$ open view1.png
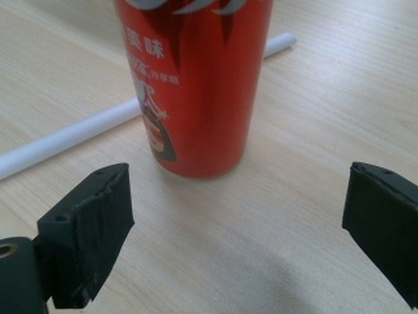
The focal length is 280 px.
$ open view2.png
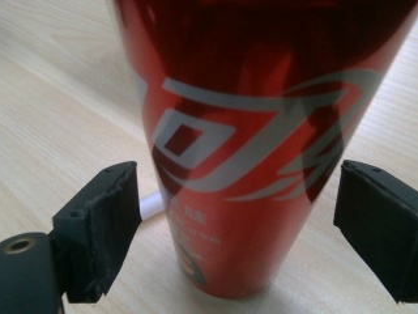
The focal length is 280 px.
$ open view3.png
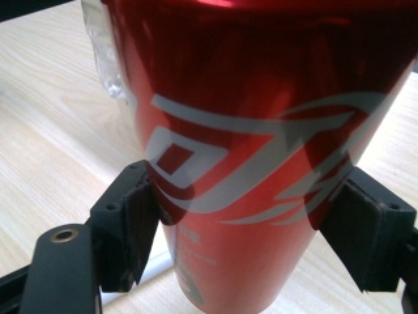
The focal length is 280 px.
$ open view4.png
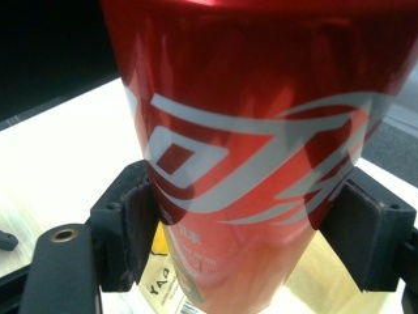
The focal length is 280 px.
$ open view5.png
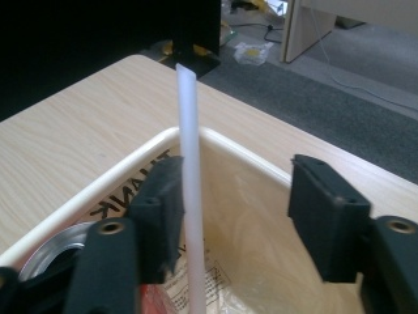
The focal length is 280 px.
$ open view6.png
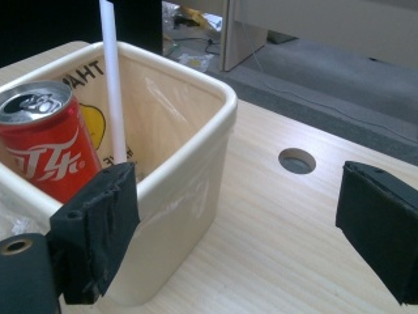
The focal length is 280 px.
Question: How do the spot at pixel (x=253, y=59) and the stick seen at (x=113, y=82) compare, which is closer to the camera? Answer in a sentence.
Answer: Of the spot at pixel (x=253, y=59) and the stick seen at (x=113, y=82), the camera is closer to the stick seen at (x=113, y=82).

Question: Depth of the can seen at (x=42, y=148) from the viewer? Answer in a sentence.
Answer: Looking through the camera, the can seen at (x=42, y=148) is about 192 millimeters away.

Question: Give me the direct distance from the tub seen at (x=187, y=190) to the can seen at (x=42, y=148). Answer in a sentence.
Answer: Measured in 3D, the distance from the tub seen at (x=187, y=190) to the can seen at (x=42, y=148) is 102 millimeters.

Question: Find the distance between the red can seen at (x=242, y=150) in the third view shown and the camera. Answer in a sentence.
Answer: Looking through the camera, the red can seen at (x=242, y=150) in the third view shown is about 51 millimeters away.

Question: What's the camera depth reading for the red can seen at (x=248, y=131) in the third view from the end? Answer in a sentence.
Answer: The image puts the red can seen at (x=248, y=131) in the third view from the end at a depth of 47 millimeters.

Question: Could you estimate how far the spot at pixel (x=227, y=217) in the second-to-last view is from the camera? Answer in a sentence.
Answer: From where the picture was taken, the spot at pixel (x=227, y=217) in the second-to-last view is about 227 millimeters away.

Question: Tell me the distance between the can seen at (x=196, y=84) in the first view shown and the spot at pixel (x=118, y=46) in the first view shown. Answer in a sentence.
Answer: The Euclidean distance from the can seen at (x=196, y=84) in the first view shown to the spot at pixel (x=118, y=46) in the first view shown measures 155 millimeters.

